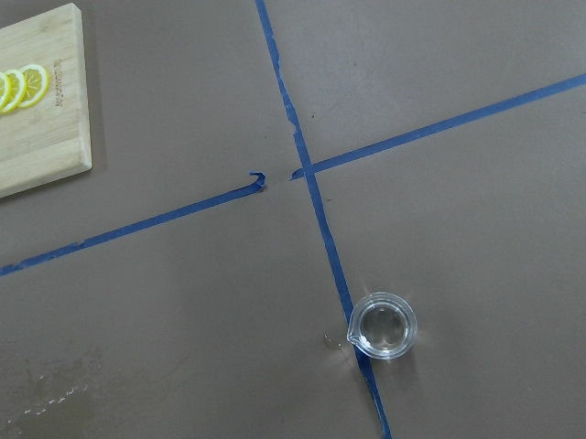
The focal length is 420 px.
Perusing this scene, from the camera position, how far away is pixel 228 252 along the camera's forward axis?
425 mm

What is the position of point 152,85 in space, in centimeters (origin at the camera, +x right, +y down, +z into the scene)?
(-16.8, -15.8, 50.3)

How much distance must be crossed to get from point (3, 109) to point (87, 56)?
0.119 m

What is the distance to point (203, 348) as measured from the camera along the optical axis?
1.325 feet

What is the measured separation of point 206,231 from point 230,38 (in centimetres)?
23.5

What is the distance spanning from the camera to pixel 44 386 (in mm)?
426

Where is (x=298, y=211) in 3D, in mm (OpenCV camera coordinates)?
(5, -6, 423)

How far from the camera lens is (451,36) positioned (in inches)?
17.43

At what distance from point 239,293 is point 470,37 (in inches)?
13.86

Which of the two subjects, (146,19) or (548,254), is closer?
(548,254)

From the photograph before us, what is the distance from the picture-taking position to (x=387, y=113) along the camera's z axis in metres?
0.433

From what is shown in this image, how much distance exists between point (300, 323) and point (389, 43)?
0.308 m

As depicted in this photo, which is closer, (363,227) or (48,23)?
(363,227)

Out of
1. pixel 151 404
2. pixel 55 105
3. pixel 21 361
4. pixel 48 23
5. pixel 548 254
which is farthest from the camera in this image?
pixel 48 23

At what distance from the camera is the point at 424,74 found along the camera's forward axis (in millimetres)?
437

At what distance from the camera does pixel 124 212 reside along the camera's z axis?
18.21 inches

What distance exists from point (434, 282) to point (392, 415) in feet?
0.393

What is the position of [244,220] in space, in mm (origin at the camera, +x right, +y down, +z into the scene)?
(-51, 3, 432)

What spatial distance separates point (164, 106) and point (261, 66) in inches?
4.79

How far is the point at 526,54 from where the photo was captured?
421 millimetres

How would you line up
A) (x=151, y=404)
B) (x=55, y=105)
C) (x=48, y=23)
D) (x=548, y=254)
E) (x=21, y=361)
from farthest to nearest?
(x=48, y=23)
(x=55, y=105)
(x=21, y=361)
(x=151, y=404)
(x=548, y=254)

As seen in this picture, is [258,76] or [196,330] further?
[258,76]

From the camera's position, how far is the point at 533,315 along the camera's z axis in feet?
1.169
